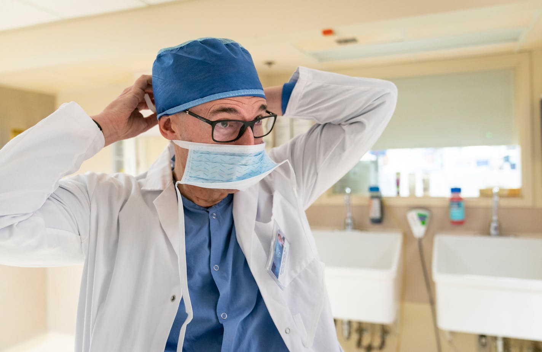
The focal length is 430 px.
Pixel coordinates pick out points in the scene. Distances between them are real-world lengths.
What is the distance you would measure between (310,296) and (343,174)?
0.39 metres

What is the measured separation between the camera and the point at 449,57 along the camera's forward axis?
2172mm

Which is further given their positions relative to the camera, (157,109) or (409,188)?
(409,188)

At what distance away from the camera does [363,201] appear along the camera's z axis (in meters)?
2.37

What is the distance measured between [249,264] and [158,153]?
183cm

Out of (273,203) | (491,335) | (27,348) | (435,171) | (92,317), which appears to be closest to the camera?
(92,317)

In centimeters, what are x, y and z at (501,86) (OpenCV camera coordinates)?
(117, -46, 218)

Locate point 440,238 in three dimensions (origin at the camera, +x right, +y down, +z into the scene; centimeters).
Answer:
(84, 31, 213)

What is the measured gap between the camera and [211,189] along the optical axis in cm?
108

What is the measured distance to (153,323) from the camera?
949 mm

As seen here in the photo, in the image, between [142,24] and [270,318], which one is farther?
[142,24]

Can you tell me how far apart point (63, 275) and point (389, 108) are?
8.57ft

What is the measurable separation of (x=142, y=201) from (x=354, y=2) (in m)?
1.22

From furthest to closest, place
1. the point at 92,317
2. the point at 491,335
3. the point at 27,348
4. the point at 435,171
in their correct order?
the point at 27,348, the point at 435,171, the point at 491,335, the point at 92,317

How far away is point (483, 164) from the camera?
7.27ft

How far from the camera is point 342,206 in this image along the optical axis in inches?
95.6

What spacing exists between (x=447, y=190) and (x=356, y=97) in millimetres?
1344

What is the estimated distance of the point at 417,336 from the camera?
2.22 m

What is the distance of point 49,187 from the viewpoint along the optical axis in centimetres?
89

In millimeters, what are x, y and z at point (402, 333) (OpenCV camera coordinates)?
(691, 822, 2238)

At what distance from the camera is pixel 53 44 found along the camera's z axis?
2.28 m

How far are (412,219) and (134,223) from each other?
1.56 m

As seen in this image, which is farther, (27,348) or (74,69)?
(27,348)
